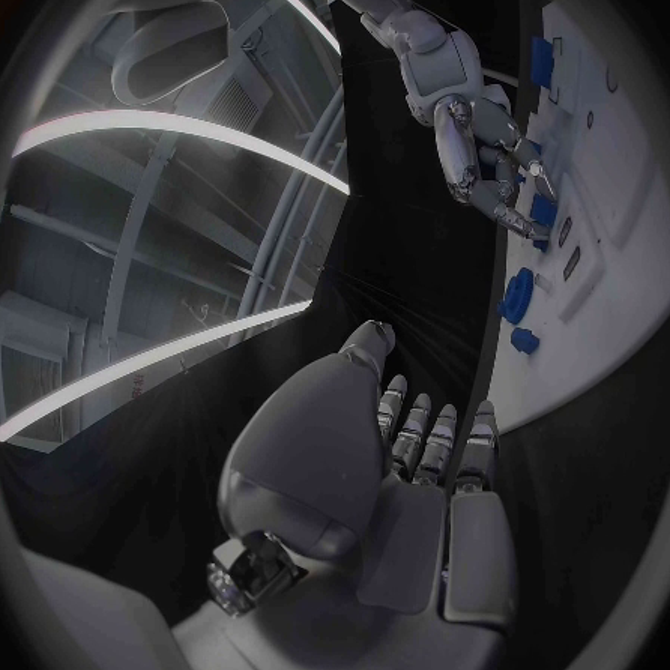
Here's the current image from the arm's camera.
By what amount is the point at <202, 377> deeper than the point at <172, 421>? 22.4 centimetres
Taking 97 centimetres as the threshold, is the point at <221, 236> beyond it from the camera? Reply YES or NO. YES
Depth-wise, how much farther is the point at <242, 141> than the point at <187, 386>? 56.3 centimetres
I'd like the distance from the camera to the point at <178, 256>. 181.0 centimetres
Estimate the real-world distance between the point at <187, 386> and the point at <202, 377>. 8.0 centimetres
